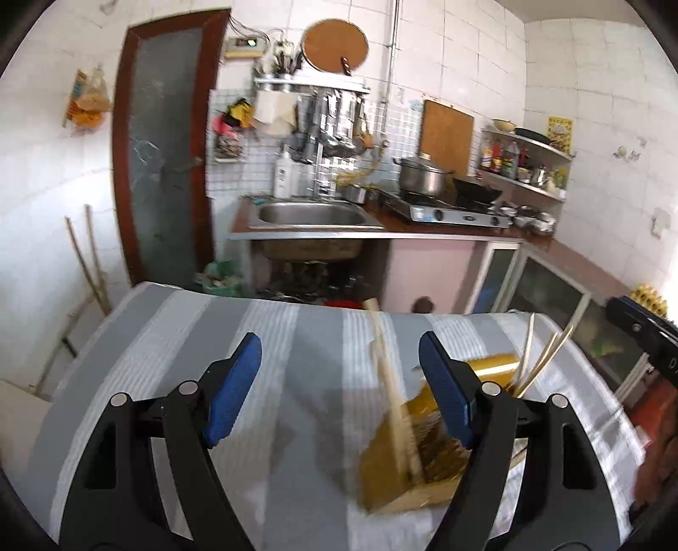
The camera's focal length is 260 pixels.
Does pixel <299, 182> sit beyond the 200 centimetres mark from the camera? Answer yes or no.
no
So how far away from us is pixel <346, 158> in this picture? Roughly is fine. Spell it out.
one hundred thirty-four centimetres
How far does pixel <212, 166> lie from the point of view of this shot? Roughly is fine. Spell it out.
one hundred twenty centimetres
